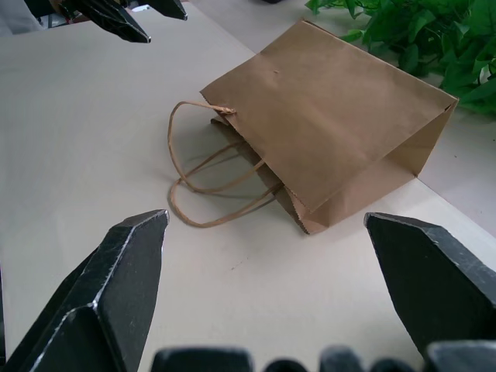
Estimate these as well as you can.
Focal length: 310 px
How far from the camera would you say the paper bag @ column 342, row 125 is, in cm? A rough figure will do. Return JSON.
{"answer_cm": 24}

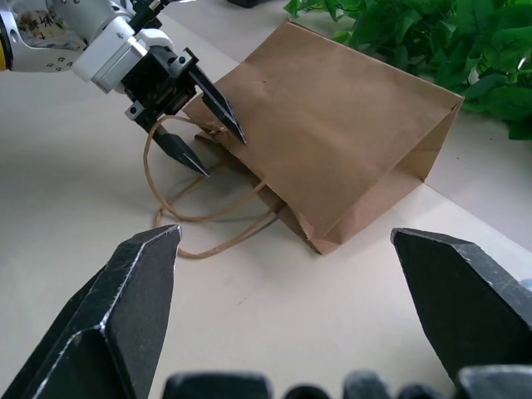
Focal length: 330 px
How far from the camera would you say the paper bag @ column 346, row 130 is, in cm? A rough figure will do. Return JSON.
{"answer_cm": 26}

